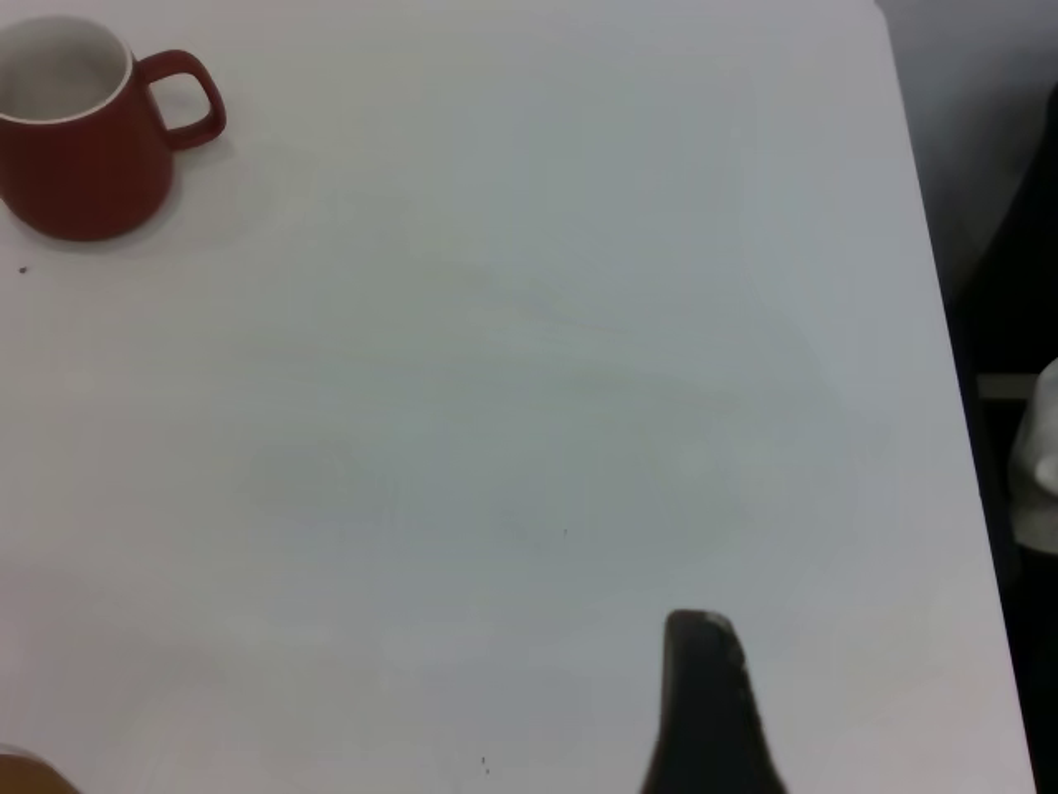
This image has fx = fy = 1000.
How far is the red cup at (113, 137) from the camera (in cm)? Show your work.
Real size ≈ 10.4 cm
Edge pixels: (113, 33), (113, 237)
Size in pixels = 237 - 33 = 204 px
Depth = focal length × real size / size in pixels = 1000 × 10.4 / 204 = 51.0 cm
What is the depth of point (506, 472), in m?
0.51
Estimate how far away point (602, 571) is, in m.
0.49
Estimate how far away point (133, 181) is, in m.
0.53
